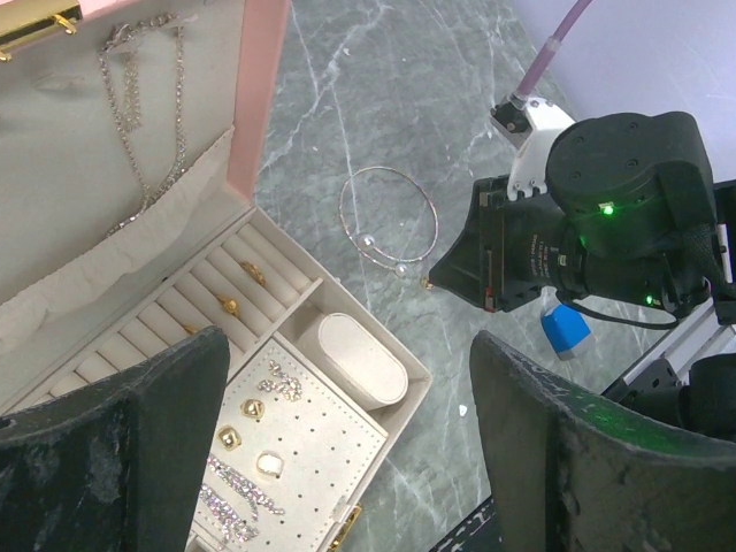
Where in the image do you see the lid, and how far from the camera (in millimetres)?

(152, 137), 223 mm

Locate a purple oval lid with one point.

not in the image

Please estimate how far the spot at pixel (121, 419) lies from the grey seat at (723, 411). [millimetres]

not in this picture

